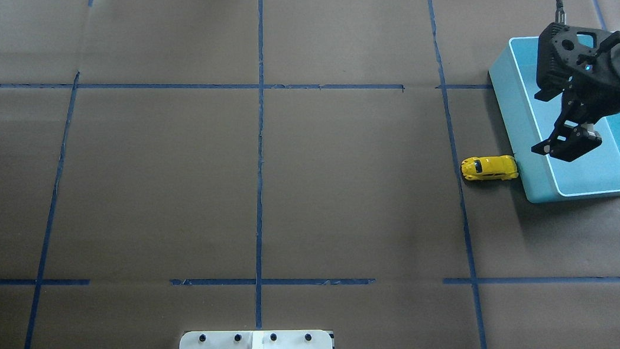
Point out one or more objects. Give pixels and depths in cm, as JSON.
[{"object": "yellow beetle toy car", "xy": [500, 167], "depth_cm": 79.8}]
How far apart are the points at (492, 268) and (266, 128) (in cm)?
50.4
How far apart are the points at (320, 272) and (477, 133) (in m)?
0.437
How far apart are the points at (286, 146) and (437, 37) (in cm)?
43.5
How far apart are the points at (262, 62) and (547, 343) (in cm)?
75.5
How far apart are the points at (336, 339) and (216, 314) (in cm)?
21.4
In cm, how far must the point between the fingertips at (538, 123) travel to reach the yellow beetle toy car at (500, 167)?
18.7
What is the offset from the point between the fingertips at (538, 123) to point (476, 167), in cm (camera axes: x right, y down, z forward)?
-1.1, 8.0, 16.7
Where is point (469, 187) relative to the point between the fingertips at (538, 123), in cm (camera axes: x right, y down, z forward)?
-1.3, 12.0, 19.1
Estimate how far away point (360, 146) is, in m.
0.852
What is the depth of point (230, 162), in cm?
83.8
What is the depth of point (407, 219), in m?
0.799
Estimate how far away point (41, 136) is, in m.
0.853
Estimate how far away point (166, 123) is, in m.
0.865
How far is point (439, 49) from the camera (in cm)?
93.6
